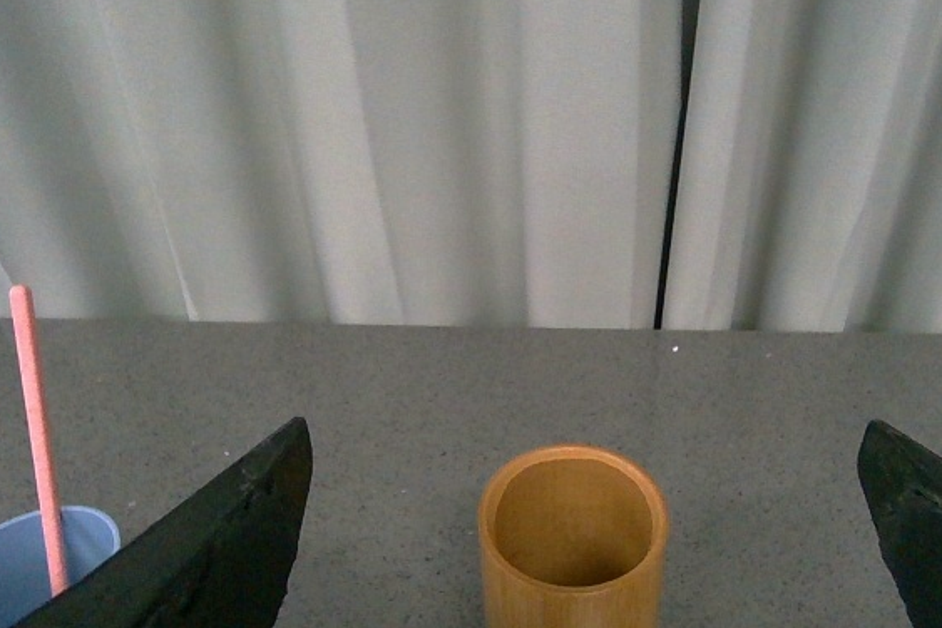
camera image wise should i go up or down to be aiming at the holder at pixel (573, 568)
Needs to go down.
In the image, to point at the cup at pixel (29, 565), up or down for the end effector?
Shift down, then it points at the cup at pixel (29, 565).
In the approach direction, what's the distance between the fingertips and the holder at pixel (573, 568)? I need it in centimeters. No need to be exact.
Estimated 15cm.
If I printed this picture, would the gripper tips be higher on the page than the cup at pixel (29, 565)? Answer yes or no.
Yes.
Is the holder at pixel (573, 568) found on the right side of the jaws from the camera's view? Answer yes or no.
Yes
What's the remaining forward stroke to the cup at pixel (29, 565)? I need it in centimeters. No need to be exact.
Roughly 13cm ahead of the tips.
